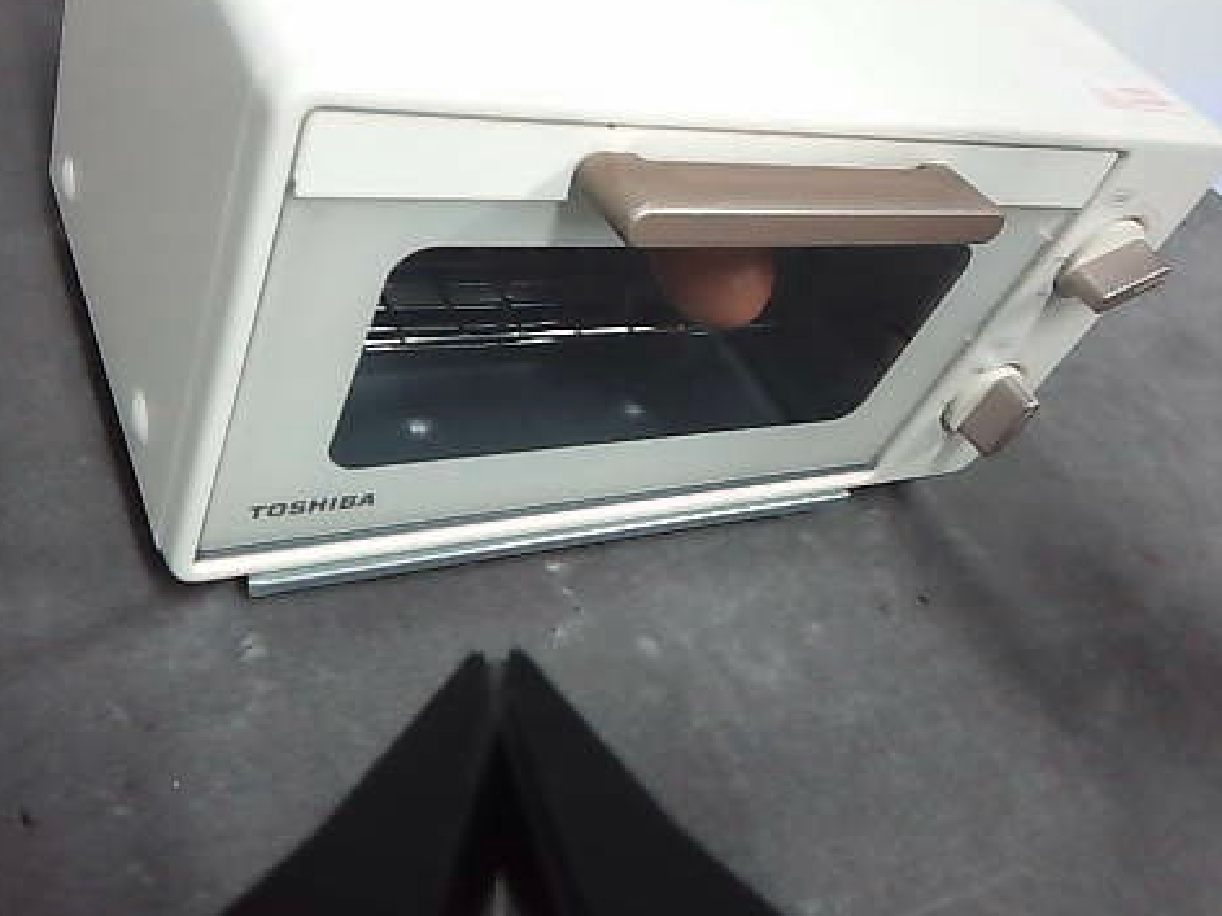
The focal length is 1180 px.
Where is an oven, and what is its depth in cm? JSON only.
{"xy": [559, 14], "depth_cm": 31.5}
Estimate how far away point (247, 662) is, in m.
0.38
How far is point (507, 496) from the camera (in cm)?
40.9
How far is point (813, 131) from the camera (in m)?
0.32
